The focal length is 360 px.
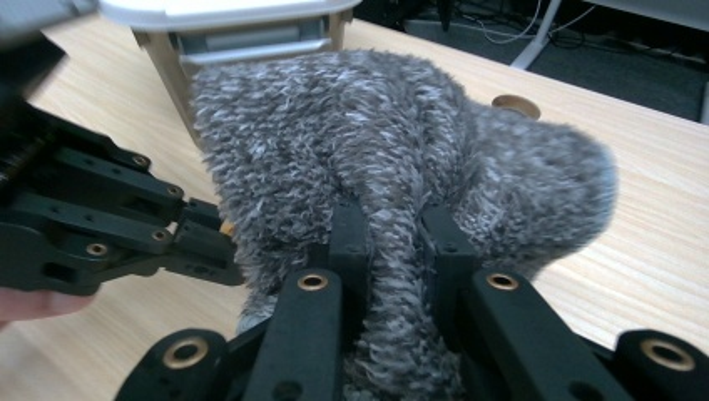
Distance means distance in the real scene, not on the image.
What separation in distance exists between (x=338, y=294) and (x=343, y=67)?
0.070m

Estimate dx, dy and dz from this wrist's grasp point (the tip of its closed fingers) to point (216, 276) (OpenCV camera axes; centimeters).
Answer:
(-6.9, 2.7, 4.7)

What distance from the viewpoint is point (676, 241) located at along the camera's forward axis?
276mm

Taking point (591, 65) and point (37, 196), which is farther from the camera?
point (591, 65)

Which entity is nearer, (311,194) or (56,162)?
(311,194)

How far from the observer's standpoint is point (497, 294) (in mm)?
66

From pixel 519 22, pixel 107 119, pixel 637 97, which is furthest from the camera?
pixel 519 22

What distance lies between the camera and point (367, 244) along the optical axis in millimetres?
77

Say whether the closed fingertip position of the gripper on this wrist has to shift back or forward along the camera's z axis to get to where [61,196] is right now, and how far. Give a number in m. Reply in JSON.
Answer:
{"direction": "forward", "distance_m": 0.029}

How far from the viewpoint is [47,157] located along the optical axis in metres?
0.137

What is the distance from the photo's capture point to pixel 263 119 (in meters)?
0.097

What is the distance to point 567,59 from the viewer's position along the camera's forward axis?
1.735 meters

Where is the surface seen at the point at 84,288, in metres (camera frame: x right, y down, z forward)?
(-0.099, 0.032, 0.132)

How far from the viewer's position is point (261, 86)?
9.9 cm

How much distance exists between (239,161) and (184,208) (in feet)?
0.271

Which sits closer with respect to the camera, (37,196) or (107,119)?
(37,196)

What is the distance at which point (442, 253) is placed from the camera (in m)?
0.075

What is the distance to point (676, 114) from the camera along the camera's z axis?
4.866 feet

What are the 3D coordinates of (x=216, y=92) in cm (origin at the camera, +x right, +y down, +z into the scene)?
(-3.6, -2.8, 9.6)

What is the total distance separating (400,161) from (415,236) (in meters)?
0.020

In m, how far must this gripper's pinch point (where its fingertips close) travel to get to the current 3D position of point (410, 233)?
0.026

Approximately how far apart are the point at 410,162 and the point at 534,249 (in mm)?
55

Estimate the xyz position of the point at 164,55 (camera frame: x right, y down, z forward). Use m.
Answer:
(-0.120, -0.092, 0.229)

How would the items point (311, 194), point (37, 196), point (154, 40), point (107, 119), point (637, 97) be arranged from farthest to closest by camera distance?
point (637, 97) → point (107, 119) → point (154, 40) → point (37, 196) → point (311, 194)

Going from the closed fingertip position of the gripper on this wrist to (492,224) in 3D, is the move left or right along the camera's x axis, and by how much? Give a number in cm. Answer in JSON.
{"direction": "right", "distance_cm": 3.1}

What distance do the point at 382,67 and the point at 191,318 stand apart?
0.628 ft
